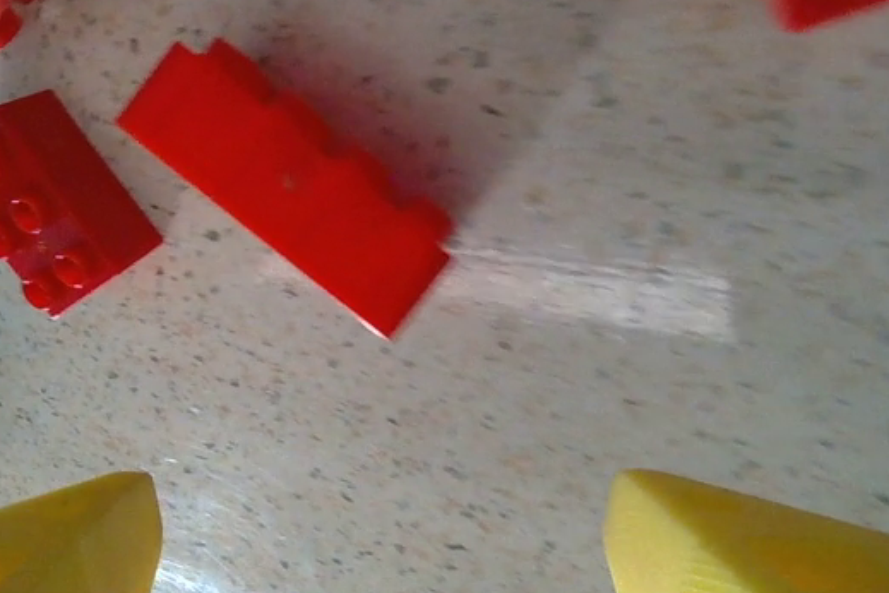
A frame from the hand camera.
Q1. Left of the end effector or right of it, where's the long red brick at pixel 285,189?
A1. Left

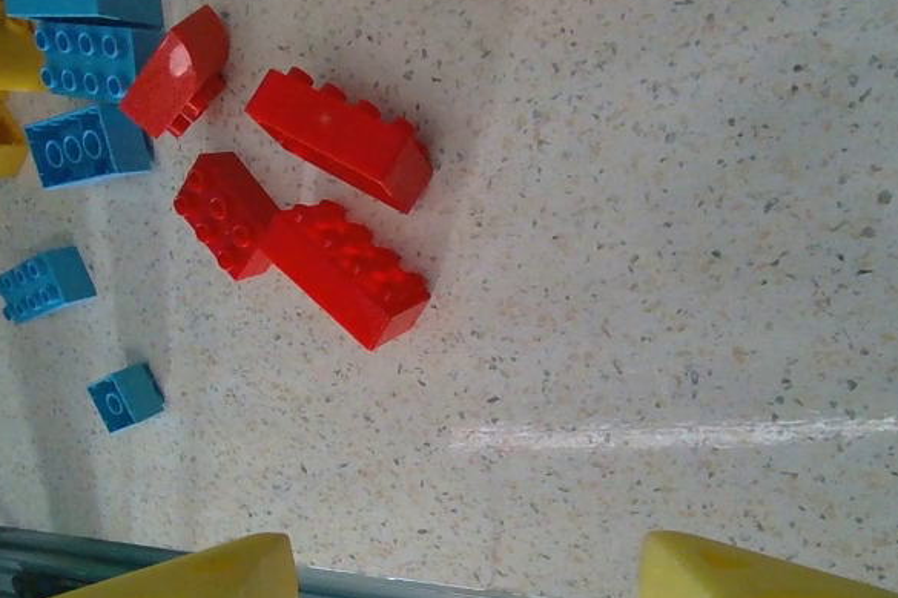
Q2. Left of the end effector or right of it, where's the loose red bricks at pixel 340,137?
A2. Left

